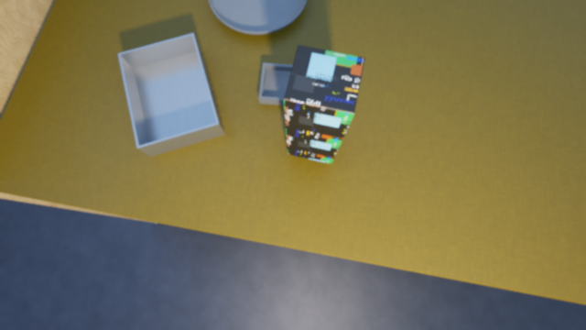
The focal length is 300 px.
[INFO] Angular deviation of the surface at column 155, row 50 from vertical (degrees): 1°
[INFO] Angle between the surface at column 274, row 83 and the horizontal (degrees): 0°
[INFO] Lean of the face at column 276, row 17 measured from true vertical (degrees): 90°
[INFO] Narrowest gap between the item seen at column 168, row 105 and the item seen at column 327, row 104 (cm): 9.9 cm
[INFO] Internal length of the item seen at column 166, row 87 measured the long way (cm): 14.9 cm
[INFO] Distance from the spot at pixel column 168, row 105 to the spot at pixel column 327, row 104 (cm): 29.6 cm
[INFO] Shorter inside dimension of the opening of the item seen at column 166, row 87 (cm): 10.9 cm
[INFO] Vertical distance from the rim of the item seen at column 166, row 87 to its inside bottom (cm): 3.8 cm
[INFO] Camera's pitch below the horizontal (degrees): 75°
